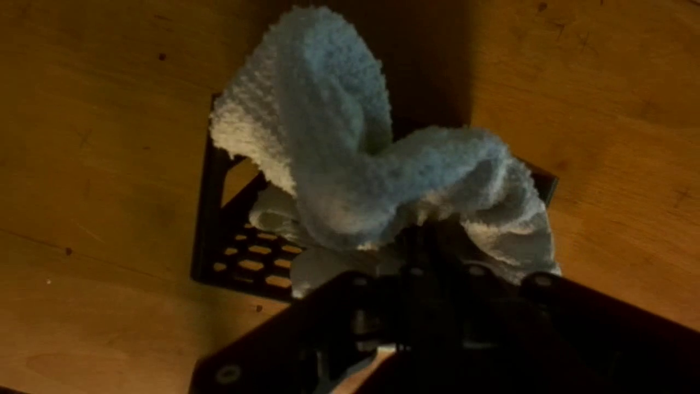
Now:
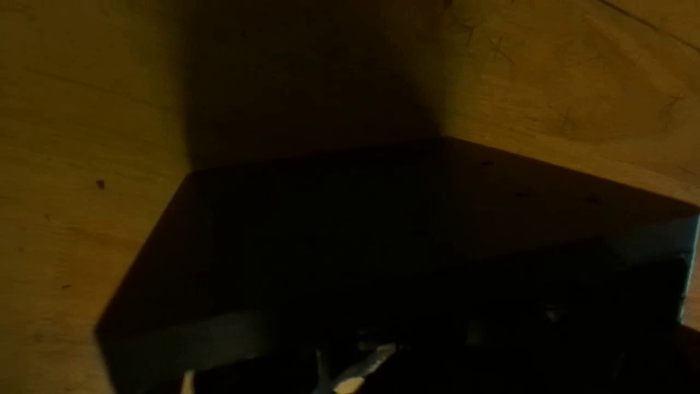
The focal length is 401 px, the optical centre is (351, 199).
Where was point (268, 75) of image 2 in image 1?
[398, 62]
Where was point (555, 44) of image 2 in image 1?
[641, 39]
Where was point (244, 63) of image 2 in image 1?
[382, 53]
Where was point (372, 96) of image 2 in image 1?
[474, 78]
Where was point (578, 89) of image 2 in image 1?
[663, 78]
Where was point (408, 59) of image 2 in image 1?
[506, 50]
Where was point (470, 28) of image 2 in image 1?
[561, 26]
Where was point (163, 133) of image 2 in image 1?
hidden
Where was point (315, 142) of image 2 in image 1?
[427, 112]
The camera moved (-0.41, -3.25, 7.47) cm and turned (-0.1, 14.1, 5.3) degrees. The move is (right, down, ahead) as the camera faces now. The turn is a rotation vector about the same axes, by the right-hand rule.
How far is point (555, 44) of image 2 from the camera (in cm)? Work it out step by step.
Same point in image 1: (641, 39)
Lens distortion: small
Without the rotation = (641, 39) rotated by (0.1, -14.1, -5.3) degrees = (498, 39)
Disparity in x = 498 - 555 = -57 px
Pixels from centre = 498 - 351 = 147 px
Depth = (focal length × move right - pixels from centre × move ahead) / disparity = (401 × (-0.41) - 147 × 7.47) / (-57) = (-164.41 - 1098.09) / (-57) = -1262.5 / (-57) = 22.1 cm
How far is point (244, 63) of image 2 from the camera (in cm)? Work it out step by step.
Same point in image 1: (382, 53)
Lens distortion: small
Without the rotation = (382, 53) rotated by (0.1, -14.1, -5.3) degrees = (269, 52)
Disparity in x = 269 - 244 = 25 px
Pixels from centre = 269 - 351 = -82 px
Depth = (focal length × move right - pixels from centre × move ahead) / disparity = (401 × (-0.41) - (-82) × 7.47) / 25 = (-164.41 - (-612.54)) / 25 = 448.13 / 25 = 17.9 cm
